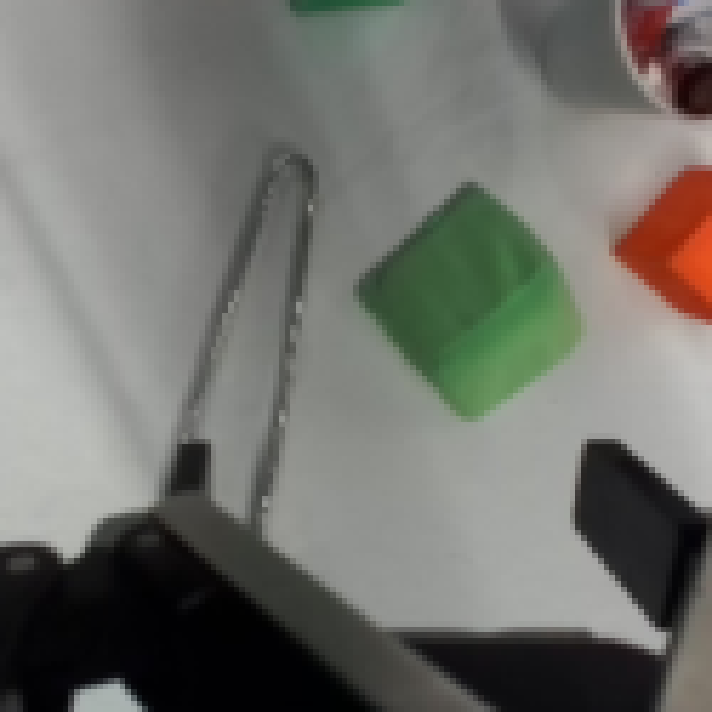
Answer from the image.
**Question:** At what distance from the camera does the surface at column 640, row 310 appear?
**Answer:** 411 millimetres

**Question:** How far away from the viewer does the surface at column 219, row 430 sit?
**Answer:** 391 millimetres

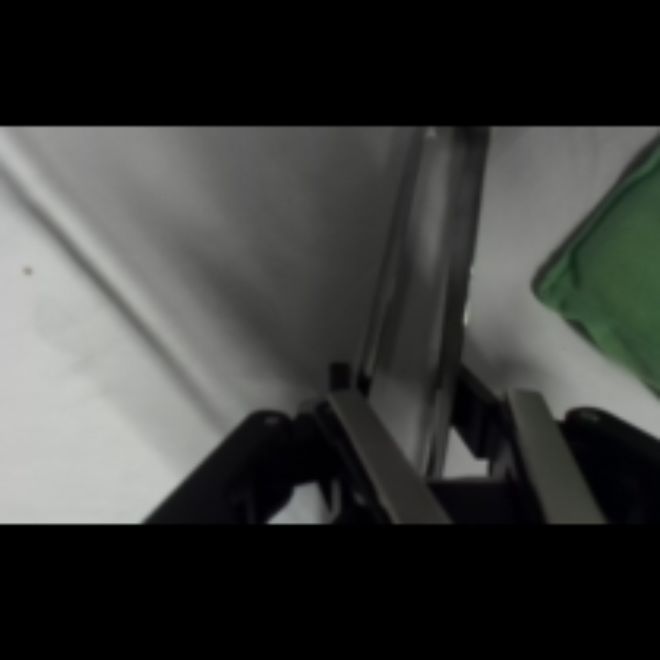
**Question:** At what distance from the camera does the surface at column 418, row 146 appear?
**Answer:** 140 millimetres

**Question:** How far away from the viewer does the surface at column 112, row 213 sit?
**Answer:** 146 millimetres

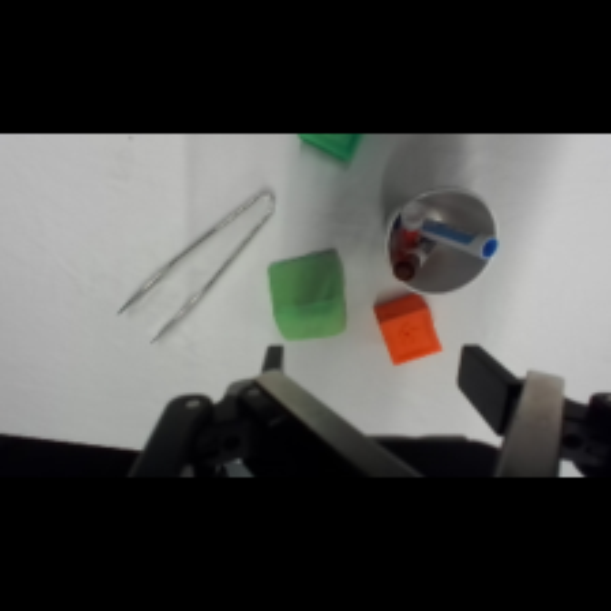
**Question:** At what distance from the camera does the surface at column 260, row 396 appear?
**Answer:** 104 millimetres

**Question:** How far away from the viewer does the surface at column 99, row 167 sit?
**Answer:** 377 millimetres

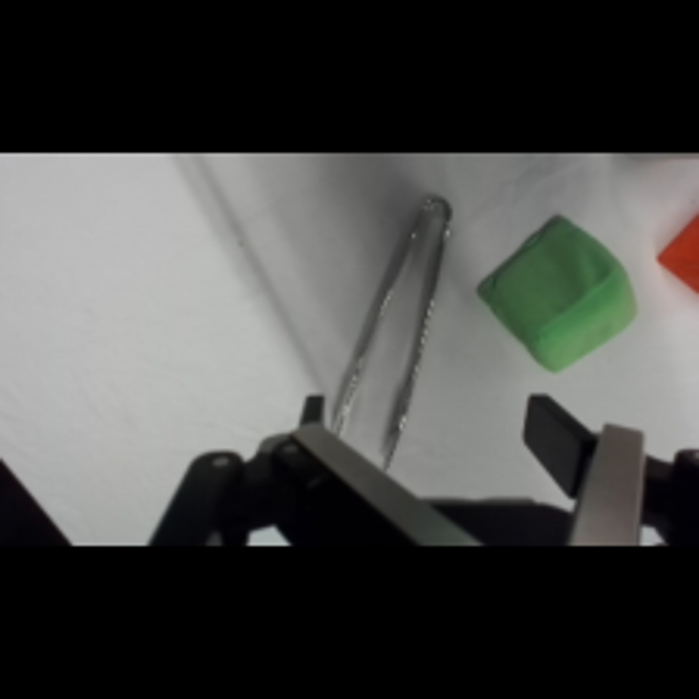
**Question:** At what distance from the camera does the surface at column 681, row 235 appear?
**Answer:** 292 millimetres

**Question:** How far away from the viewer does the surface at column 135, row 335 sit?
**Answer:** 357 millimetres

